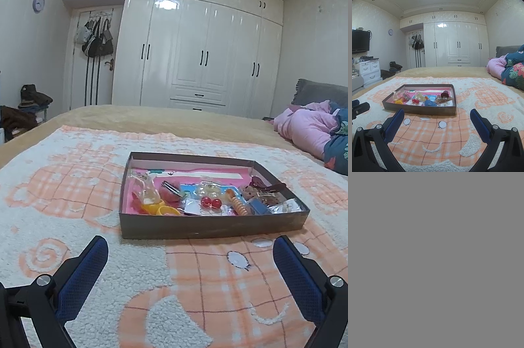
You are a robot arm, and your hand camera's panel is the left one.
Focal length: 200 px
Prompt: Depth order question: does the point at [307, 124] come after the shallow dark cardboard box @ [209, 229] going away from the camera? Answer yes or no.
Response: yes

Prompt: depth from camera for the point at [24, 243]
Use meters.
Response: 0.197 m

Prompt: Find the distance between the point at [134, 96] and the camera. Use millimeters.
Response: 2607 mm

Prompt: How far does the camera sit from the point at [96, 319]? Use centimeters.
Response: 13.5 cm

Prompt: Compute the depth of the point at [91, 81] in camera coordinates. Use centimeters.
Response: 289.4 cm

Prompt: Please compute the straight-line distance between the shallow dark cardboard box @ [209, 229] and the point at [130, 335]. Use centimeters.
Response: 16.9 cm

